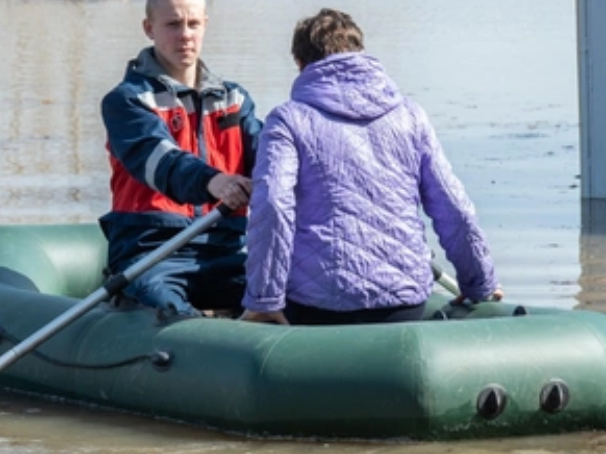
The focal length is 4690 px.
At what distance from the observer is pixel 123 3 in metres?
37.2

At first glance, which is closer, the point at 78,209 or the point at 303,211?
the point at 303,211

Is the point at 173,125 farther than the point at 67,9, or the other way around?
the point at 67,9

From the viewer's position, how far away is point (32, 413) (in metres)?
14.6

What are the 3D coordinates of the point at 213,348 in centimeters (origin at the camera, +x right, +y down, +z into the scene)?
(-26, 35, 1356)

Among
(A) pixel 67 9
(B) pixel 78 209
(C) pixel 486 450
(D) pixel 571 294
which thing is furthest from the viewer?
(A) pixel 67 9

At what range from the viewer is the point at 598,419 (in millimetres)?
13315

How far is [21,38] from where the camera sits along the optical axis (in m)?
33.0

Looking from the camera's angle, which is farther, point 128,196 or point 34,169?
point 34,169

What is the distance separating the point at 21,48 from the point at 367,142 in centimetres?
1863

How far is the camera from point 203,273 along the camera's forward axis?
14.8 metres

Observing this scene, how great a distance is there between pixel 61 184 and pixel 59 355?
768 cm

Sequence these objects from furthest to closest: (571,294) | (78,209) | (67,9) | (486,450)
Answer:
(67,9)
(78,209)
(571,294)
(486,450)

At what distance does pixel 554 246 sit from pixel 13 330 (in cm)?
498

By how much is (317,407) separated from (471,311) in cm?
118

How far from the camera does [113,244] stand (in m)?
14.9

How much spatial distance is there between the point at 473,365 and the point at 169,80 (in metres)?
1.95

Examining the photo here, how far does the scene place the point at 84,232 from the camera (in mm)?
16850

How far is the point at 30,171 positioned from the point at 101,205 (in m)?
1.71

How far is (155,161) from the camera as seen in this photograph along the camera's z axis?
14087 mm

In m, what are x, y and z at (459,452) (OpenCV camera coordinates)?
(0.43, 0.63, 13.07)

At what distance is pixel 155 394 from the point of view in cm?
1389

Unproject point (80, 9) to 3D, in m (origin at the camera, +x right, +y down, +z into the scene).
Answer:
(-1.73, -1.69, 36.36)
